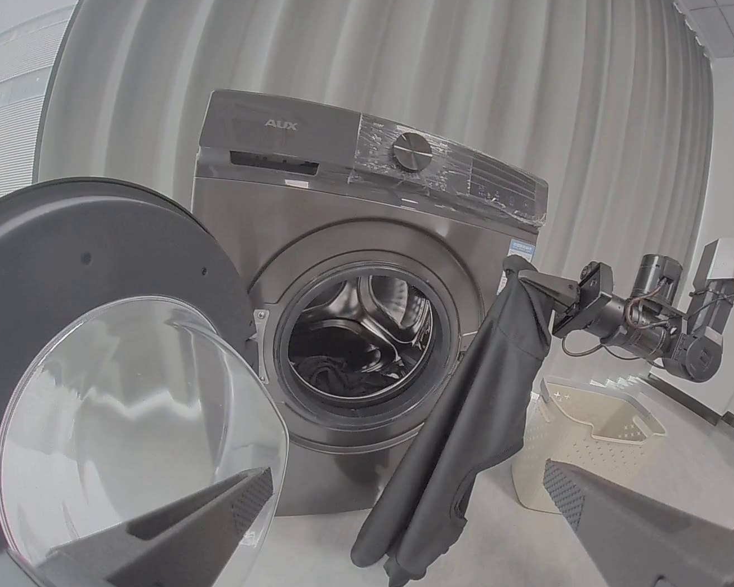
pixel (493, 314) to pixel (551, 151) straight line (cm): 98.7
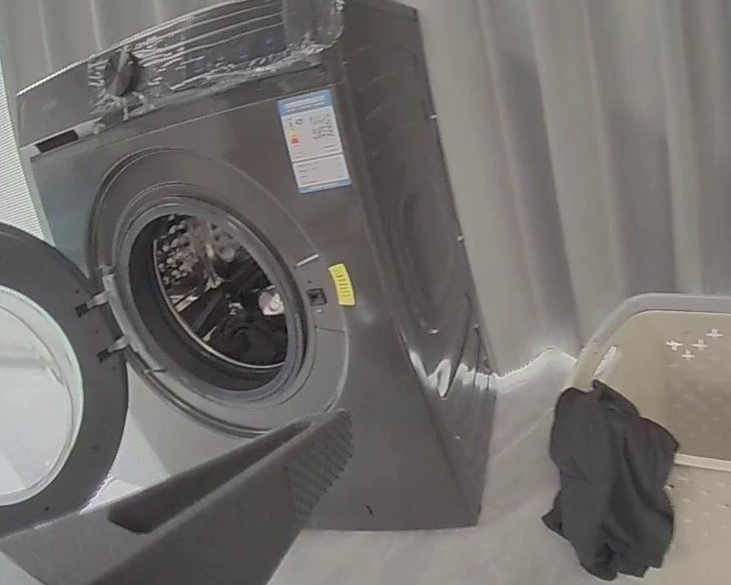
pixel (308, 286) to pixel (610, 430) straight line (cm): 40.2
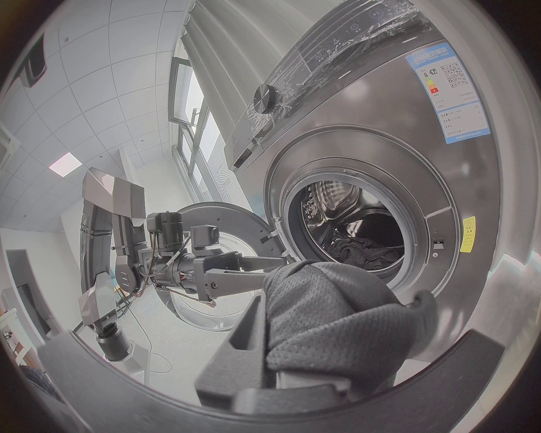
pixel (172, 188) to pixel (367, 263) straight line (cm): 395.4
